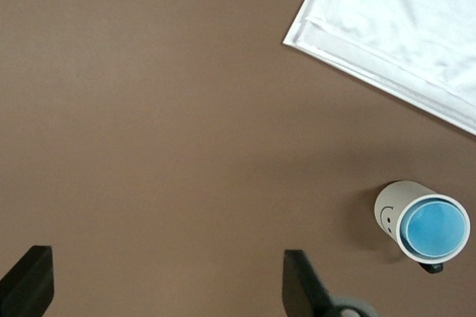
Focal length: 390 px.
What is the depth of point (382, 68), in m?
0.569
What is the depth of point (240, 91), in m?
0.587
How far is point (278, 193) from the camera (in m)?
0.602
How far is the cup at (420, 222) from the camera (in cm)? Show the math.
Physical size ≈ 8.8 cm
Edge pixels: (405, 253), (435, 193)
Size in the image = √((435 − 405)² + (253 − 193)²) = 67 px
Distance from the camera = focal length × physical size ÷ size in the image = 390 × 8.8 ÷ 67 = 51.2 cm
